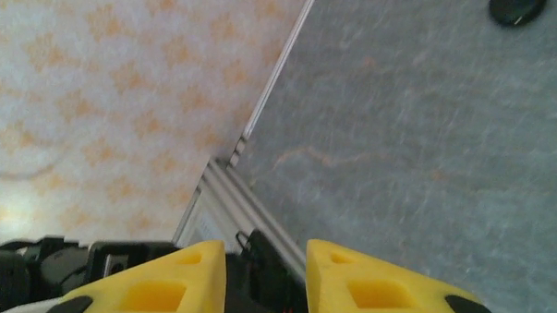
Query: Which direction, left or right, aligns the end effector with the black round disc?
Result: right
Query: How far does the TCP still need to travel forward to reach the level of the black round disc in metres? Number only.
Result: 0.299
